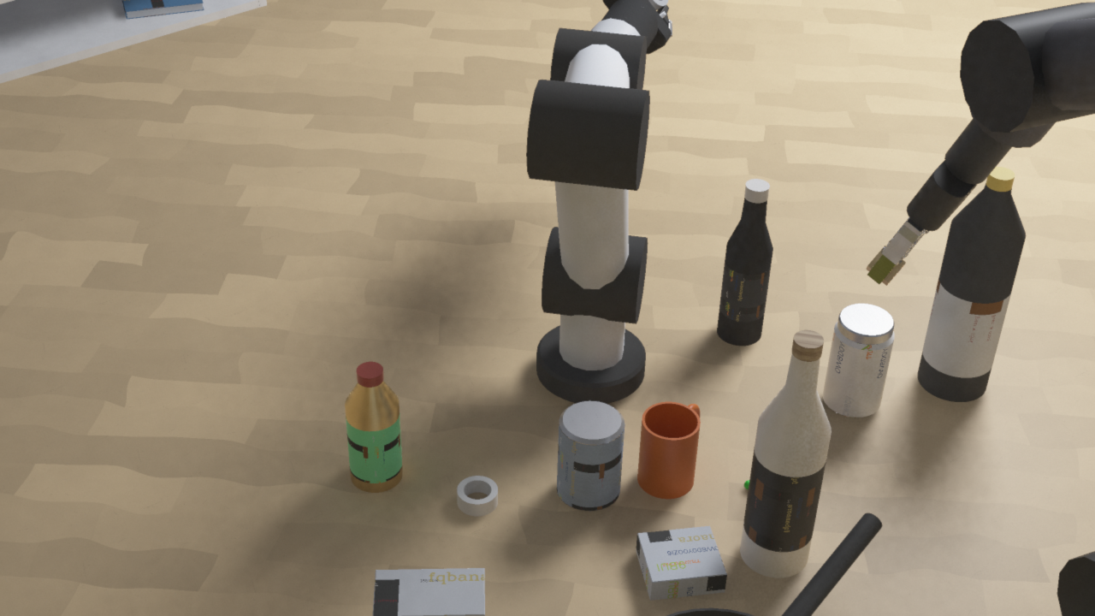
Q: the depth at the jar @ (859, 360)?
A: 6 feet.
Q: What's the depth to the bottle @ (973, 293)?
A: 6 feet.
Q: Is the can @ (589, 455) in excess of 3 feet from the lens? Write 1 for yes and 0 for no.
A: 1
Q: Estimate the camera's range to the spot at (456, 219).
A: 7 feet.
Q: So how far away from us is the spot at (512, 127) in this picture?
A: 8 feet.
